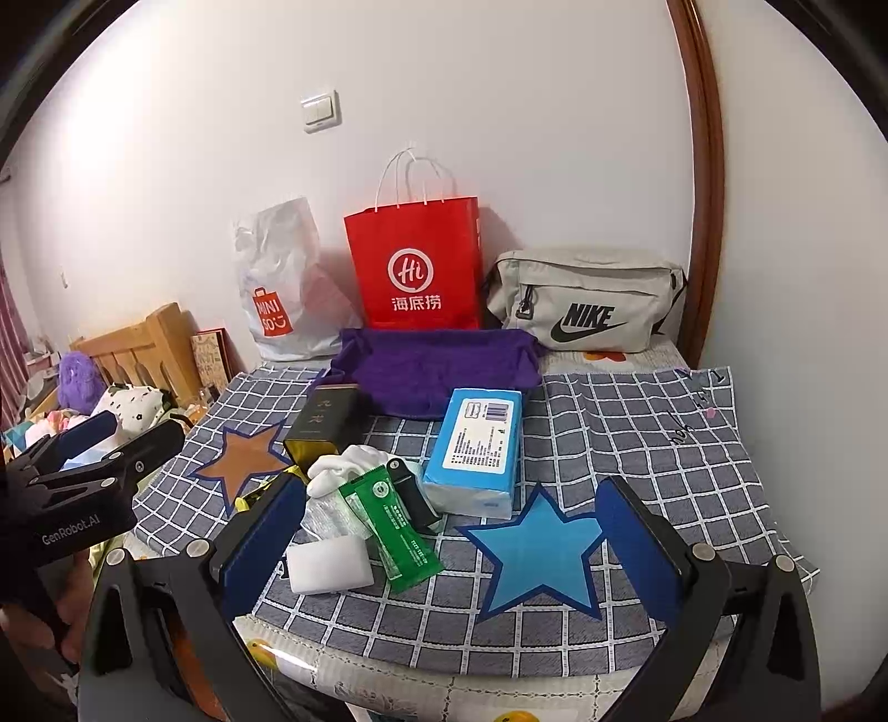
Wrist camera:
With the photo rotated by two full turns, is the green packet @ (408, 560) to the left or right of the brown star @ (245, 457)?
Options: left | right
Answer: right
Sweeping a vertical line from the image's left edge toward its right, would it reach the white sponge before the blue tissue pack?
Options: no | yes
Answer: yes
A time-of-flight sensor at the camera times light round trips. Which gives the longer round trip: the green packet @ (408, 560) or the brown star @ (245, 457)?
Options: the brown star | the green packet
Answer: the brown star
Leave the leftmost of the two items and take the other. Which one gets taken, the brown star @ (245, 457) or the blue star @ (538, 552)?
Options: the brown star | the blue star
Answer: the blue star
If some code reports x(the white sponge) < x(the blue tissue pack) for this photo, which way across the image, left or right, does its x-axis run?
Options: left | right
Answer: right
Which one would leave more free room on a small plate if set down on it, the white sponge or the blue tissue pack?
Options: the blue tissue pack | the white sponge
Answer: the white sponge
